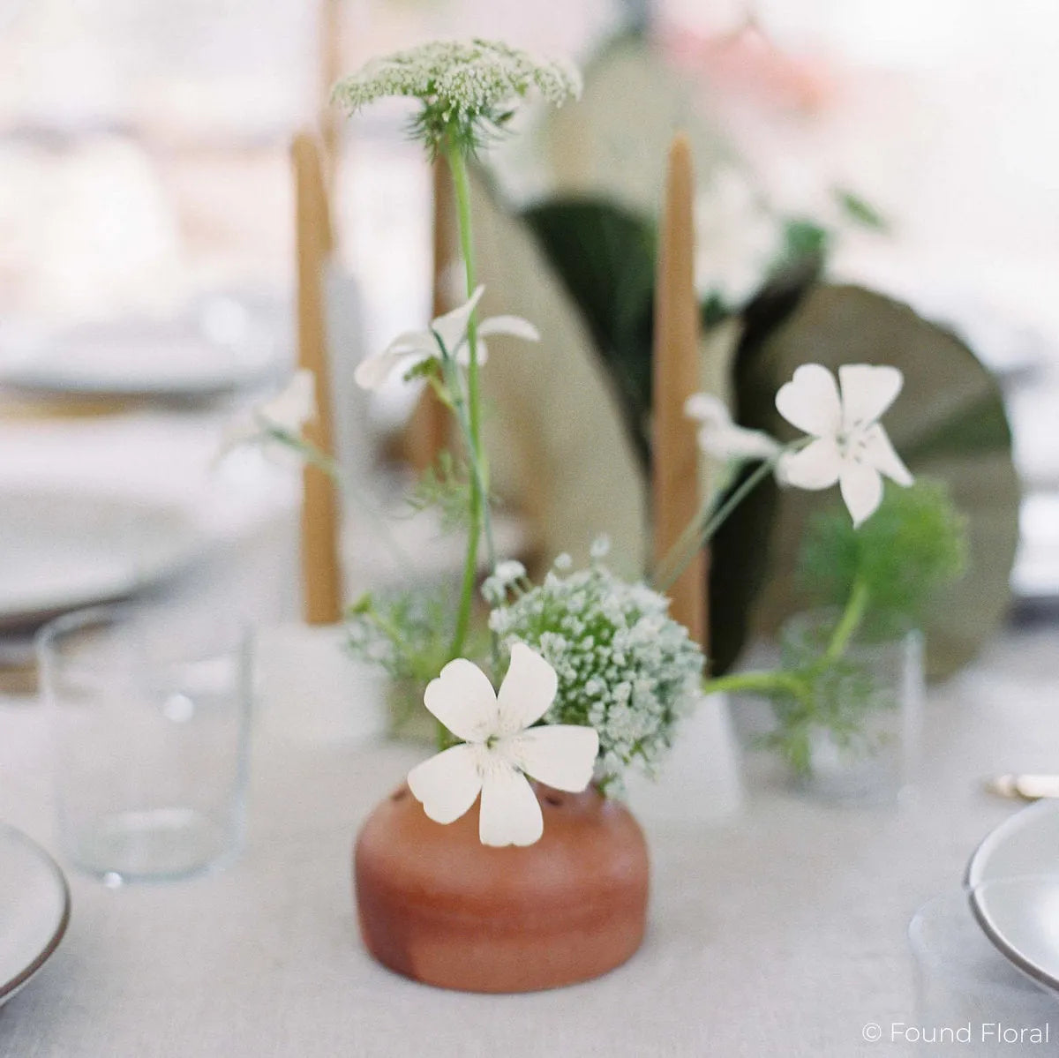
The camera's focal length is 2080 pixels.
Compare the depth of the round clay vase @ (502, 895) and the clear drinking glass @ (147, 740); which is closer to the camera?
round clay vase
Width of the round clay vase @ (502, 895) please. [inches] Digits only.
3.6
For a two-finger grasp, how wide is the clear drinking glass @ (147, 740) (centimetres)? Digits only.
7.1
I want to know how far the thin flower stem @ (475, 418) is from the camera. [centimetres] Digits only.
65.9
